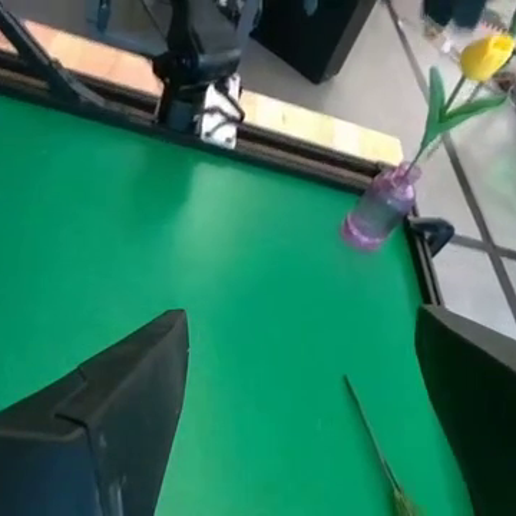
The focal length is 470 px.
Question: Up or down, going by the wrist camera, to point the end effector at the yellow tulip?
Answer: up

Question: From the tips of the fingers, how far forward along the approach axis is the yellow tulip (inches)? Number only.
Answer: 13.0

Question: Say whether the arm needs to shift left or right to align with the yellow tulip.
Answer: right

